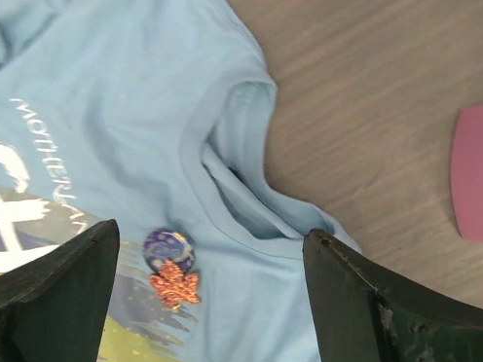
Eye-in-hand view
the blue oval brooch distance (gripper tips):
0.198 m.
